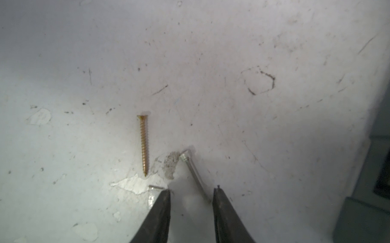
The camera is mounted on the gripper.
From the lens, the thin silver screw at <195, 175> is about 4.0 inches away.
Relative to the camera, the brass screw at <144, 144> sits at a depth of 3.9 inches.
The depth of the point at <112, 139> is 4.1 inches.
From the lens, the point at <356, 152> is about 4.0 inches away.
